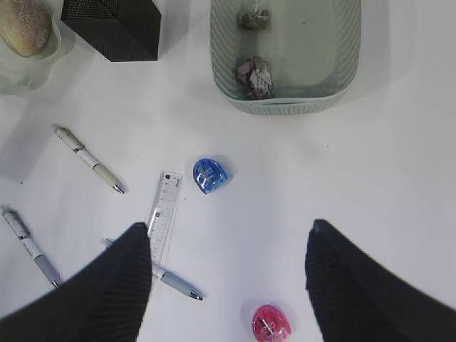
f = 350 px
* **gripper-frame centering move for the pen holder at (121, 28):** 0.11 m left, then 0.04 m up
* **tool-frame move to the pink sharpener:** 0.05 m right, then 0.25 m down, then 0.17 m forward
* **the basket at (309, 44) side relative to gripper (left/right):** Right
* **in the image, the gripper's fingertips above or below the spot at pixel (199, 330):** Above
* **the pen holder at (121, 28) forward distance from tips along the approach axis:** 0.33 m
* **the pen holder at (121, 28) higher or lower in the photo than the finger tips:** Higher
